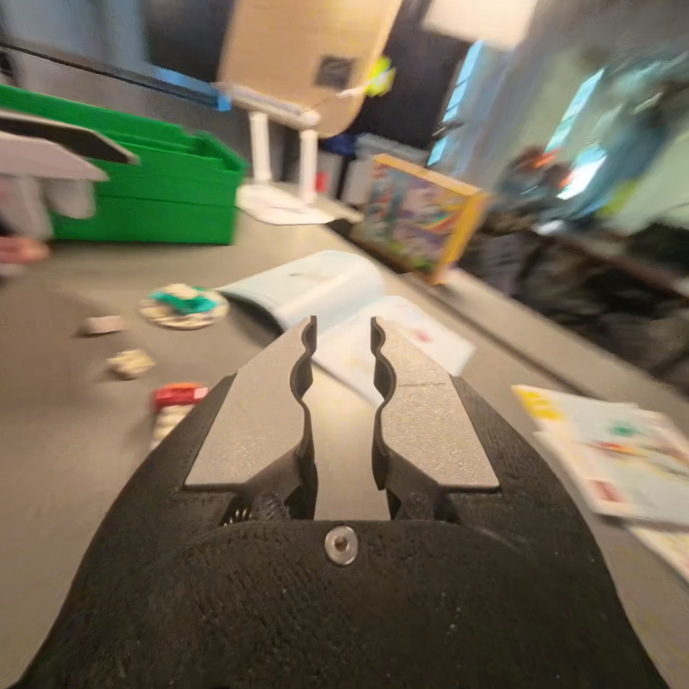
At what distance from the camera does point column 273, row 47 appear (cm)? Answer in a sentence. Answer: It's roughly 48.4 cm from the lens.
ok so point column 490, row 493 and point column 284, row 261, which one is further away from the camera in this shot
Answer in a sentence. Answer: Point column 284, row 261 is further.
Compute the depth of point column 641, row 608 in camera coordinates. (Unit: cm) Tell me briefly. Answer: Around 16.2 cm.
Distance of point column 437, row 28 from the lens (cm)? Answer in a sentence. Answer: The camera is 54.3 cm from point column 437, row 28.
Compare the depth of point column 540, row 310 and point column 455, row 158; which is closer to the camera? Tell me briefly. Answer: point column 540, row 310
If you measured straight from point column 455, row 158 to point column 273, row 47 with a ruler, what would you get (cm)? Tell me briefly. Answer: Approximately 502.3 cm.
